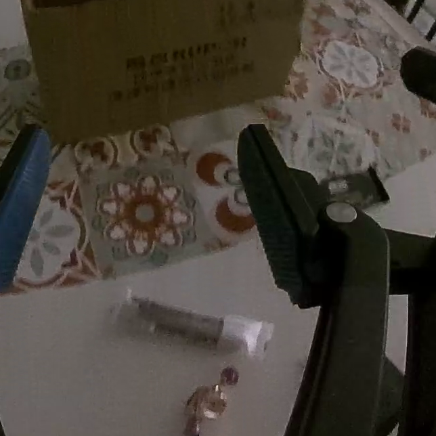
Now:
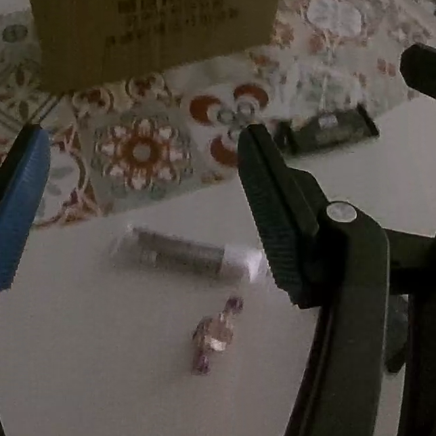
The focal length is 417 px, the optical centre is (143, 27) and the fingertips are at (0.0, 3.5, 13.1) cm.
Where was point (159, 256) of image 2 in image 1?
[158, 327]
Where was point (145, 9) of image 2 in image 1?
[154, 65]
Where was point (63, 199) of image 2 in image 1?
[63, 259]
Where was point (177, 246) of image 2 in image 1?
[176, 316]
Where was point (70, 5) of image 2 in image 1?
[75, 61]
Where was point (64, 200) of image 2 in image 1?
[63, 261]
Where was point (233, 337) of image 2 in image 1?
[226, 406]
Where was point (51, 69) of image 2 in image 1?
[53, 116]
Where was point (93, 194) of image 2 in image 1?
[93, 256]
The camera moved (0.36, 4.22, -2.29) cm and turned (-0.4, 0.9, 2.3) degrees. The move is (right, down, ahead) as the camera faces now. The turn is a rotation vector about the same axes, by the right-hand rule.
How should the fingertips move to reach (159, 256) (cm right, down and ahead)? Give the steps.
In image 1: (158, 327)
Lens distortion: too large to triangulate
Depth by eye ≈ 24.5 cm
Right of the camera ≈ 1.1 cm
Down from the camera ≈ 15.1 cm
From the fingertips = (right, down, depth) − fingertips = (1.1, 15.1, 24.5) − (0.0, 3.5, 13.1) = (1.1, 11.6, 11.4) cm
If I closed now, would that point be between the fingertips? no
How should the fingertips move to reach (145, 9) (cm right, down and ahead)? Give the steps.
In image 1: (154, 65)
Lens distortion: small
Corrected for the turn = (154, 65) rotated by (0.4, -0.9, -2.3) degrees = (149, 62)
Shift in y = 62 − 9 = 53 px
Pixels from centre = 62 − 27 = 35 px
Depth = (focal length × move down − pixels from centre × move ahead) ÷ shift = (417 × 4.22 − 35 × (-2.29)) ÷ 53 = (1759.74 − (-80.15)) ÷ 53 = 1839.89 ÷ 53 = 34.7 cm
Right of the camera = (x − centre x) × depth ÷ focal length = (145 − 143) × 34.7 ÷ 417 = 0.2 cm
Down from the camera = (y − centre y) × depth ÷ focal length = (9 − 27) × 34.7 ÷ 417 = -1.5 cm
From the fingertips = (right, down, depth) − fingertips = (0.2, -1.5, 34.7) − (0.0, 3.5, 13.1) = (0.2, -5.0, 21.6) cm
If I closed now, would that point be between the fingertips? no
